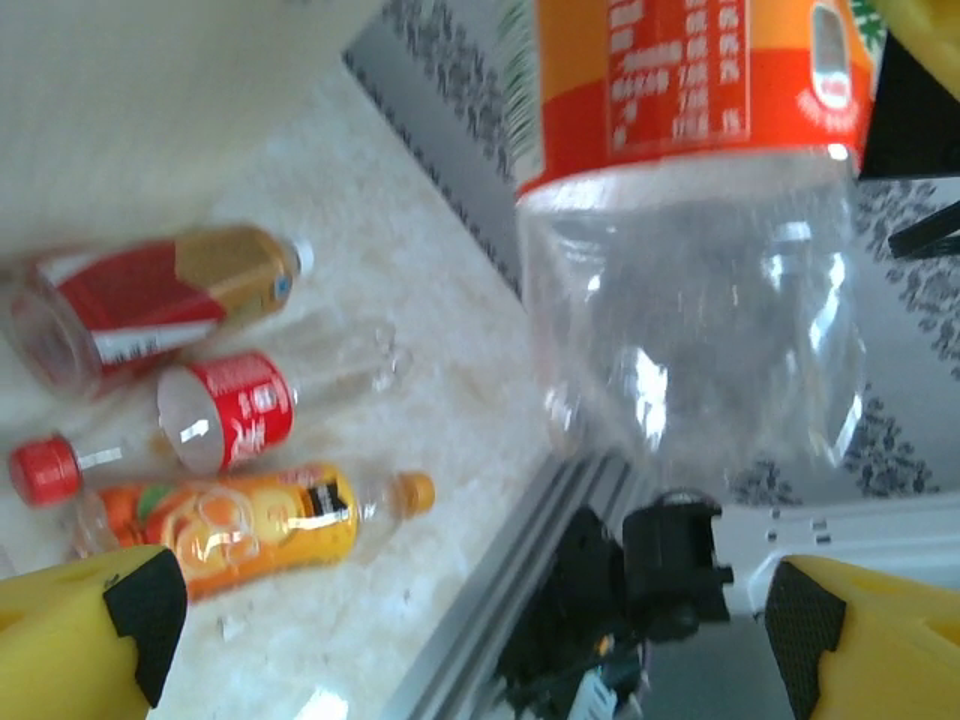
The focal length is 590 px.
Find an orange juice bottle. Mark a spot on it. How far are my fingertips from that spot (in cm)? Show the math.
Where the fingertips would meet: pixel (475, 580), depth: about 9.4 cm
Orange juice bottle: pixel (234, 531), depth: about 28.1 cm
Ahead = object depth - fingertip depth = 28.1 - 9.4 = 18.7 cm
Right of the fingertips: about -11.3 cm
Down from the fingertips: about 4.6 cm
Distance = sqrt(ahead^2 + right^2 + down^2) = sqrt(18.7^2 + (-11.3)^2 + 4.6^2) = 22.3 cm
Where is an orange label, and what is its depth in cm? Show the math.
Location: (615, 81)
Opposite edges: (506, 98), (876, 72)
Span in the image = sqrt((876 - 506)^2 + (98 - 72)^2) = 371 px
Real span: about 5.3 cm
Distance from the camera = focal length * real span / span in the image = 590 * 5.3 / 371 = 8.4 cm
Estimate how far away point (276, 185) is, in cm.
49.8
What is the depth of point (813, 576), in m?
0.083
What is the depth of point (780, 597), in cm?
9.1
